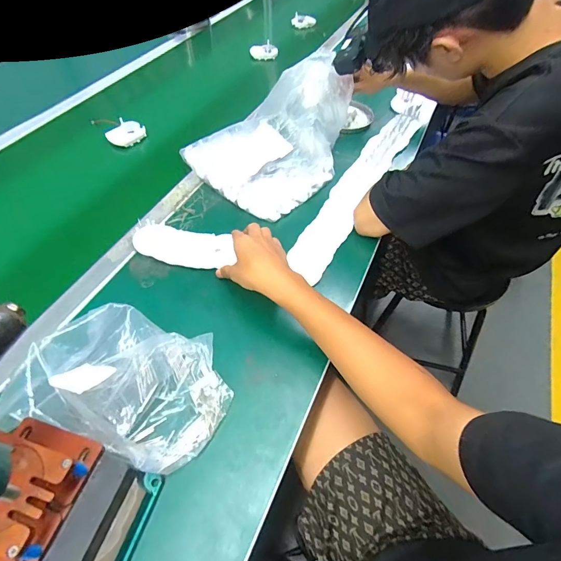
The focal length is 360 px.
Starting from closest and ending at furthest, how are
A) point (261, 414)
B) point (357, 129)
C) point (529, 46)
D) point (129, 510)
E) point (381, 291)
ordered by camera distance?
point (129, 510), point (261, 414), point (529, 46), point (357, 129), point (381, 291)

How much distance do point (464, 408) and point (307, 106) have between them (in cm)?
53.0

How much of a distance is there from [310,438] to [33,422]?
15.43 inches

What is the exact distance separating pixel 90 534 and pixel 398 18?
0.673 meters

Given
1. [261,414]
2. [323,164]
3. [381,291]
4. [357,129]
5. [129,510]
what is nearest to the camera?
[129,510]

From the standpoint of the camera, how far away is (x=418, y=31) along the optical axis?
48.4cm

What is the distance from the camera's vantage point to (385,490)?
0.514m

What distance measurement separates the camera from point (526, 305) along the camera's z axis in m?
1.365

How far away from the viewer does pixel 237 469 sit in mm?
393

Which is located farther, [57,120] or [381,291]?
[381,291]

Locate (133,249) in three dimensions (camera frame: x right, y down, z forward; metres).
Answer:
(-0.233, -0.049, 0.573)

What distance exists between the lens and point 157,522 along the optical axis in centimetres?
36.3

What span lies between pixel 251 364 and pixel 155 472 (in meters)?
0.158

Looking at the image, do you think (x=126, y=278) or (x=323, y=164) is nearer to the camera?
(x=126, y=278)

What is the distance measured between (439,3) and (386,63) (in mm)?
91

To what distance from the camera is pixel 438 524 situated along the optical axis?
503 mm

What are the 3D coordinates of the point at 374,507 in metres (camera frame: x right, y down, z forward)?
(0.132, 0.317, 0.506)

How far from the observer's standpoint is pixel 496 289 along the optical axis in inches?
32.88

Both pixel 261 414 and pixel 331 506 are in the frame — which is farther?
pixel 331 506

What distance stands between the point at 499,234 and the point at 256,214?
456 millimetres

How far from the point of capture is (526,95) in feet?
1.535

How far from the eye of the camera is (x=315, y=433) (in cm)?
58.9

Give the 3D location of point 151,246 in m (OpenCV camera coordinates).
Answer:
(-0.204, -0.053, 0.570)
